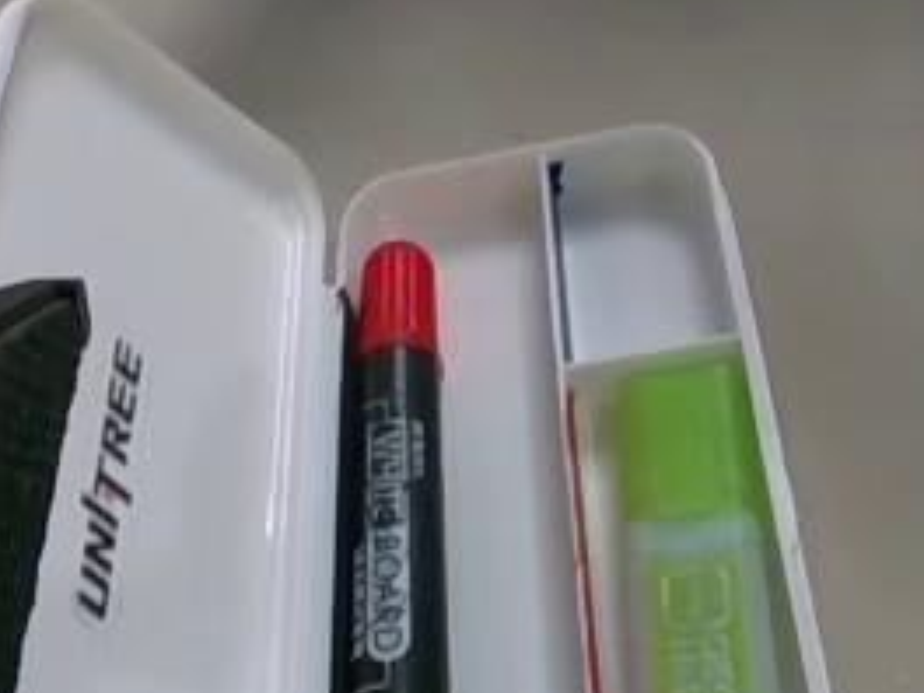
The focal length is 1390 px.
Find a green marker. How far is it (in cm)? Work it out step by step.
Location: (691, 477)
Edges: (636, 687), (776, 677)
Size in pixels = sqrt((776 - 636)^2 + (687 - 677)^2) = 140 px
True size: about 2.3 cm
Distance from the camera = focal length * true size / size in pixels = 1390 * 2.3 / 140 = 22.8 cm
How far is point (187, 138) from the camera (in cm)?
26.5
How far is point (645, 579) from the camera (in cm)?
24.1
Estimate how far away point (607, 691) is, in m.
0.230
